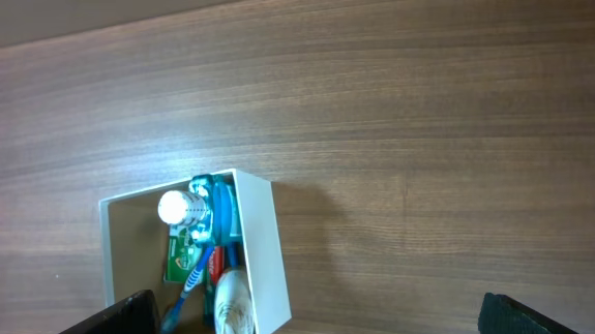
**How far does the toothbrush at (171, 319) sit to either side of the jaws?**
214mm left.

**How far does the arm still need to advance before the fingertips are even with the toothbrush at (171, 319)?**
Approximately 262mm.

